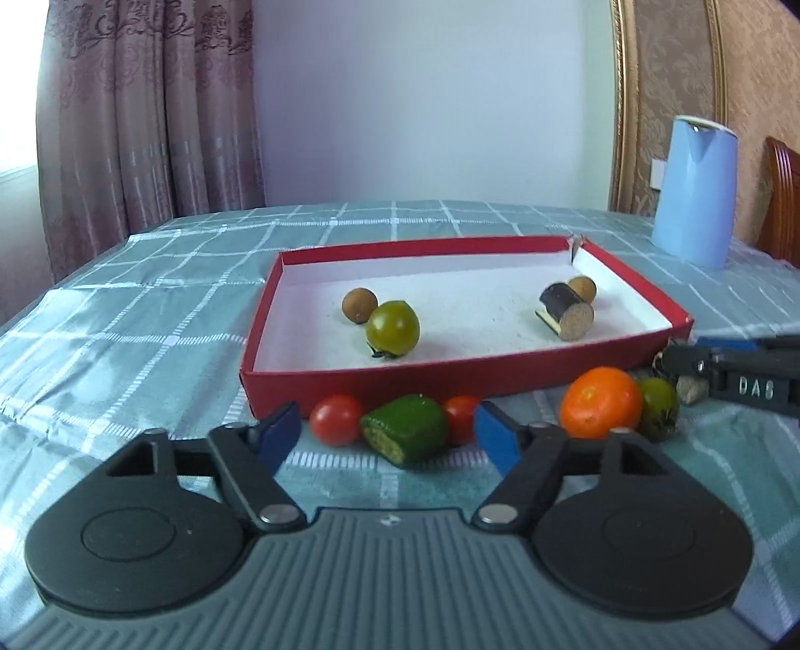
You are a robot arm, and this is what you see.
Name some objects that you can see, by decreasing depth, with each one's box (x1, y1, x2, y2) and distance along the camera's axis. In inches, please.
- red and white box: [240, 236, 693, 418], 12.2 in
- small brown fruit: [568, 276, 597, 304], 11.4 in
- small brown fruit: [342, 288, 378, 324], 10.7 in
- green tomato: [366, 300, 420, 358], 9.0 in
- red cherry tomato: [443, 396, 480, 445], 6.8 in
- red cherry tomato: [309, 395, 365, 446], 6.7 in
- orange fruit: [560, 366, 644, 438], 6.2 in
- green tomato: [638, 377, 680, 442], 6.1 in
- green cucumber piece: [360, 394, 448, 468], 6.1 in

